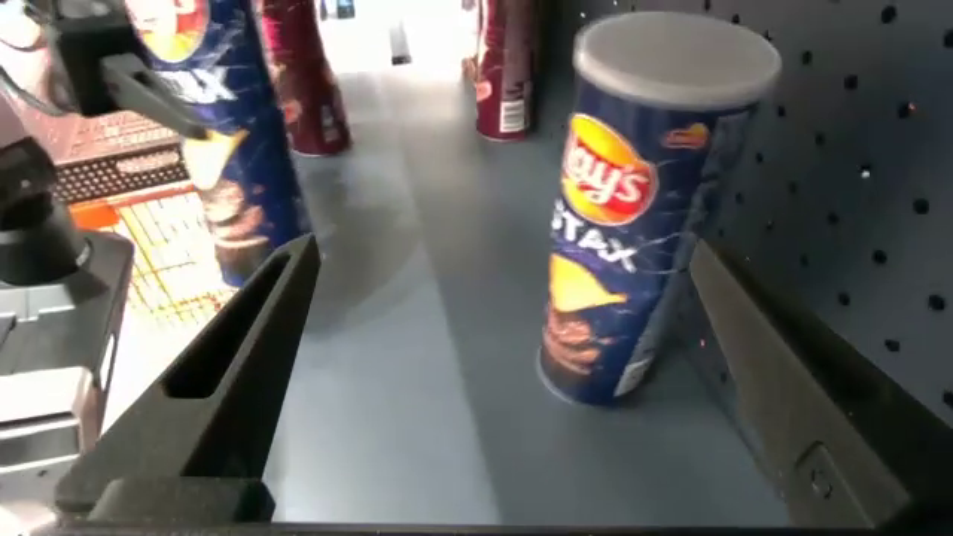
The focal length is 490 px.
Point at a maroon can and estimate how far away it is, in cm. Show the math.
Location: (508, 51)
Endpoints: (477, 68), (532, 71)
Apparent size = √((532 − 477)² + (71 − 68)²) = 55 px
Actual size ≈ 5.4 cm
Depth = focal length × actual size ÷ apparent size = 490 × 5.4 ÷ 55 = 48.1 cm
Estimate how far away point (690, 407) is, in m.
0.310
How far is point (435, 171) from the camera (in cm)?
48.8
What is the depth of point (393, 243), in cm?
41.8
